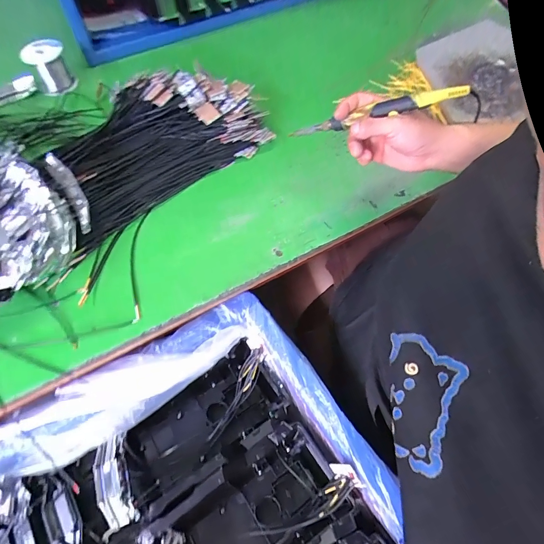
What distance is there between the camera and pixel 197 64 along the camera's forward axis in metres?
0.78

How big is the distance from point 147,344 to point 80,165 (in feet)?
0.92

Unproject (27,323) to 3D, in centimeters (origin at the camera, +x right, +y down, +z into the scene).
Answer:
(-28.0, 5.9, 40.6)

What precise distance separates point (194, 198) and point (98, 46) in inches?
17.94

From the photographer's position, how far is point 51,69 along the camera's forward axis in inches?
24.38

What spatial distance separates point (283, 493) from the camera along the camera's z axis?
1.402ft

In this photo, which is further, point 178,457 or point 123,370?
point 178,457

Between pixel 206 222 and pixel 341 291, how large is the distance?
0.20 meters

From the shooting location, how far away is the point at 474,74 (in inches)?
24.21

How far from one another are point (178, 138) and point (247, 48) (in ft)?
1.34

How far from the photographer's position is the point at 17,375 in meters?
0.38

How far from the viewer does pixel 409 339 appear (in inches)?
9.69

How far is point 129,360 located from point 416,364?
0.32 meters

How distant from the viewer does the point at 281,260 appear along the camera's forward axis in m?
0.45

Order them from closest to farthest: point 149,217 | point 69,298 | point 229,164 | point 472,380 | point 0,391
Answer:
1. point 472,380
2. point 0,391
3. point 69,298
4. point 149,217
5. point 229,164

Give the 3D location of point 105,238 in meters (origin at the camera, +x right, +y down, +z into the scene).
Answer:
(-0.216, -0.044, 0.458)

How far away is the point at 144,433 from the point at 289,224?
13.49 inches

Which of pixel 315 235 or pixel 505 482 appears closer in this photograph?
pixel 505 482

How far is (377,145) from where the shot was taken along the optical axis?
1.439 ft

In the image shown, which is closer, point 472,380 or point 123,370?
point 472,380

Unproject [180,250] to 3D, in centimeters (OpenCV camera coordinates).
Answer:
(-11.7, -2.8, 45.3)

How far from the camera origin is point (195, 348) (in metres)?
0.43

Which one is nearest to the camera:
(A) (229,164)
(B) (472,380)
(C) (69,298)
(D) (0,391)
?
(B) (472,380)
